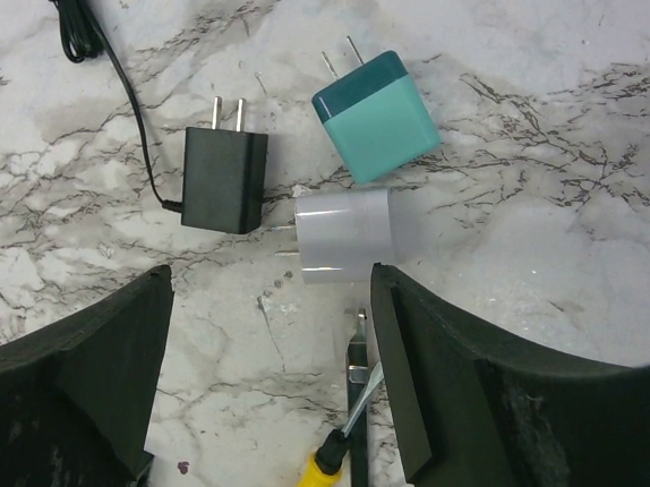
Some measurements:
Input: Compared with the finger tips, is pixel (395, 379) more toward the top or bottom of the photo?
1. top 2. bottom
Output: 2.
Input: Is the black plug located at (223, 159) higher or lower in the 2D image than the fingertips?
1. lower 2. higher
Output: 2.
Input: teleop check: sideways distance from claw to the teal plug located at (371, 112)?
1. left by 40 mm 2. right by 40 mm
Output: 2.
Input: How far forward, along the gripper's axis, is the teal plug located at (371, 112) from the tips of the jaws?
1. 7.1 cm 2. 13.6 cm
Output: 1.
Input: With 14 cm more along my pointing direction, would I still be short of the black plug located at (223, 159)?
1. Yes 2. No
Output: 2.
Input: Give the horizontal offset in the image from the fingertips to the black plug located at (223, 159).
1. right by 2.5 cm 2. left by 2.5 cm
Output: 2.
